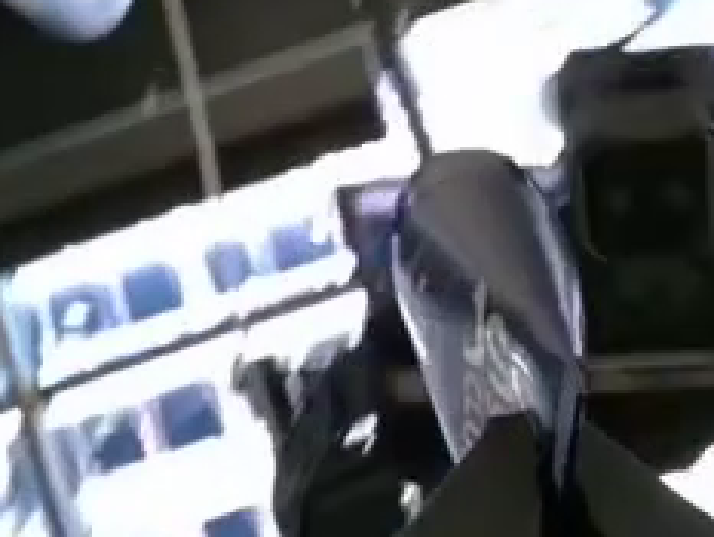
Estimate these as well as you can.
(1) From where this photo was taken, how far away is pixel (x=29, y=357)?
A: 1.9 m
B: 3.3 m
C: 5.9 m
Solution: B
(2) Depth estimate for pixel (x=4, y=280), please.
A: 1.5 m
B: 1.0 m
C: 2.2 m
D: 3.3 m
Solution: D
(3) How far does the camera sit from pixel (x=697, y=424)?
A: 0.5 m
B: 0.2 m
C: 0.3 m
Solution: C
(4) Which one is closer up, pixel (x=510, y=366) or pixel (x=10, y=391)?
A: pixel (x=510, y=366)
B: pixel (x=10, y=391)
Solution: A
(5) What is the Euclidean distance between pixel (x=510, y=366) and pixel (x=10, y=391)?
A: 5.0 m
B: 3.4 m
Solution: B
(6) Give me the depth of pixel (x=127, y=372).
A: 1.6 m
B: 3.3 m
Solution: B
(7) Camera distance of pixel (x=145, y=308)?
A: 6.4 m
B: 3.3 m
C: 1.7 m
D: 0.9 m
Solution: B
